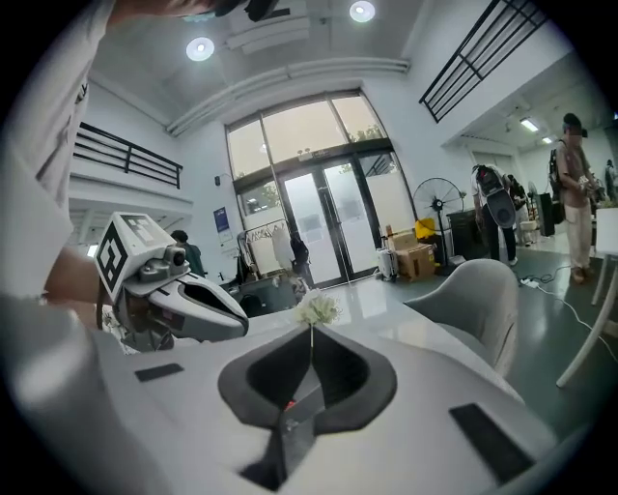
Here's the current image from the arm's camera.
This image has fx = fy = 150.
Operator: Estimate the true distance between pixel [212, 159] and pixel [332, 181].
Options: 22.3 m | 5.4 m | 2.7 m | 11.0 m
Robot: 2.7 m
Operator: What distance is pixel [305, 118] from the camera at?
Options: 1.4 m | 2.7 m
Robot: 2.7 m
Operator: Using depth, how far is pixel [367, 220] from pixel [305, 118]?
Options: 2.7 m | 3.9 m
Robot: 2.7 m
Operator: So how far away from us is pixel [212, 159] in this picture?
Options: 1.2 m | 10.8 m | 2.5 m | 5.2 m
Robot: 2.5 m
